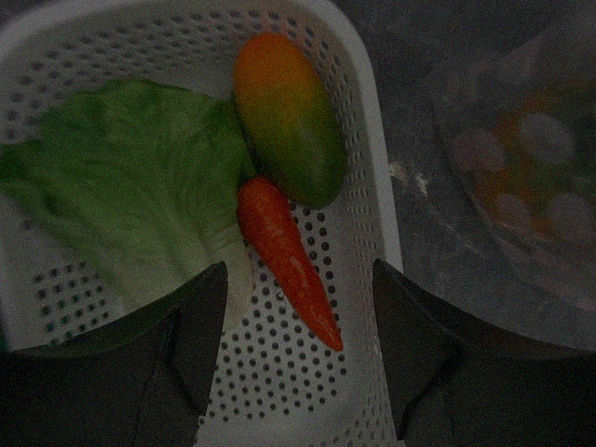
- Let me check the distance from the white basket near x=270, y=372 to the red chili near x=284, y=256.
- about 11.2 cm
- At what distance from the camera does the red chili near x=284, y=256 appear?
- about 26.3 cm
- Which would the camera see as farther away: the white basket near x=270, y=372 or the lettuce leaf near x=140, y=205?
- the white basket
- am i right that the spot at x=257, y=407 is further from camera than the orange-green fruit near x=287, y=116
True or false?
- true
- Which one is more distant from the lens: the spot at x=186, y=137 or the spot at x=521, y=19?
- the spot at x=521, y=19
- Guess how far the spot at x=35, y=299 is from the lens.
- about 23.8 cm
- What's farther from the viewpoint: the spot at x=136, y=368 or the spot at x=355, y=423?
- the spot at x=355, y=423
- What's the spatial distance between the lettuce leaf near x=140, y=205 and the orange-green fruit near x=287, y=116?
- about 10.0 cm
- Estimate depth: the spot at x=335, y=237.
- about 29.3 cm
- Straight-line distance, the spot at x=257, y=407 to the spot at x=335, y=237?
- about 16.2 cm
